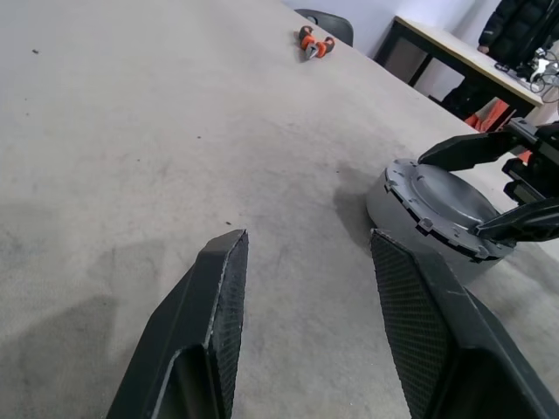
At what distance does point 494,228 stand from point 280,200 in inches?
5.09

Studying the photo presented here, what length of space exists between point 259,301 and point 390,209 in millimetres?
111

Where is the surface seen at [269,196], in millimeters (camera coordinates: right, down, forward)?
(-5, -8, 208)

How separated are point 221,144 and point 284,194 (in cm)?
5.4

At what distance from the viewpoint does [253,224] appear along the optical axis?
0.184 meters

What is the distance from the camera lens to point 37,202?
0.465 feet

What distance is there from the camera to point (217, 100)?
0.269m

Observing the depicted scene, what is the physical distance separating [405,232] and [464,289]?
0.476 ft

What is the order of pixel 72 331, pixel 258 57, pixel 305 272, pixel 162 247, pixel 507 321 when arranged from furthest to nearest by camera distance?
pixel 258 57 → pixel 507 321 → pixel 305 272 → pixel 162 247 → pixel 72 331

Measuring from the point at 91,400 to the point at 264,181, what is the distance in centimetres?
14.7

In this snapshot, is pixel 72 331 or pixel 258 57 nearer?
pixel 72 331

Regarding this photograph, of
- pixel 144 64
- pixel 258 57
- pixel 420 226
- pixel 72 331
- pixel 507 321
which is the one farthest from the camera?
pixel 258 57

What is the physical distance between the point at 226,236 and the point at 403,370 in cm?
6.4

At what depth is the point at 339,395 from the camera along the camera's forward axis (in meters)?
0.135

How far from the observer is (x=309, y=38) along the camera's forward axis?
18.67 inches

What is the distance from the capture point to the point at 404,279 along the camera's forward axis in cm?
7.9

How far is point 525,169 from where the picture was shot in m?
0.250

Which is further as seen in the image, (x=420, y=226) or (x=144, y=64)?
(x=144, y=64)

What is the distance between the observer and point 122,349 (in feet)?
0.374

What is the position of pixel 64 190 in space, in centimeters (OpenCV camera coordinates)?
(-9.5, -0.9, 15.1)

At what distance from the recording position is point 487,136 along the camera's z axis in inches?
10.04

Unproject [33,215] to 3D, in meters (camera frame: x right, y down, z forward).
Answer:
(-0.099, 0.002, 0.137)

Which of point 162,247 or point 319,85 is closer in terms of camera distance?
point 162,247
